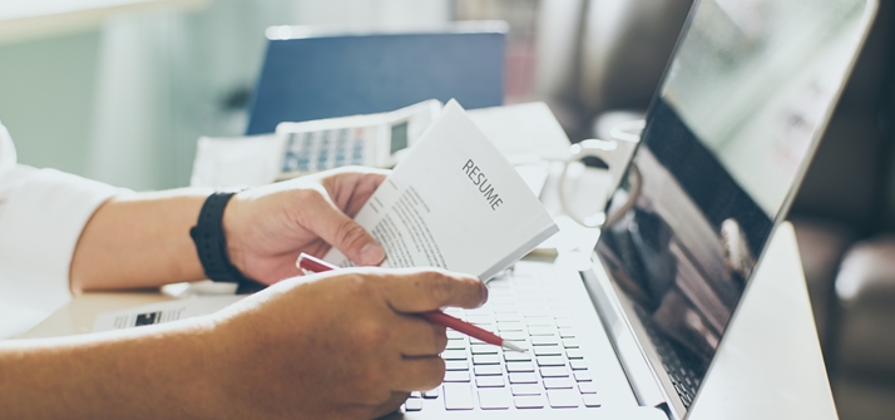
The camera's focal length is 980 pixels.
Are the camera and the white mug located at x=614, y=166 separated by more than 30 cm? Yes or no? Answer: Yes.
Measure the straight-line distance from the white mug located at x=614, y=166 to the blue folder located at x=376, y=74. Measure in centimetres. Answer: Around 41.5 cm.
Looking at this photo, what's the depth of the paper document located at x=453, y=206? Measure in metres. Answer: Around 0.603 m.
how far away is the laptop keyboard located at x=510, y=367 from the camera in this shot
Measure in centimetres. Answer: Around 59.9 cm.
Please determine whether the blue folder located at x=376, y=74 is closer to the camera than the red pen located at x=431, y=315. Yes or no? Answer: No.
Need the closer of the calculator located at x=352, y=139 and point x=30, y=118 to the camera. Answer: The calculator located at x=352, y=139.
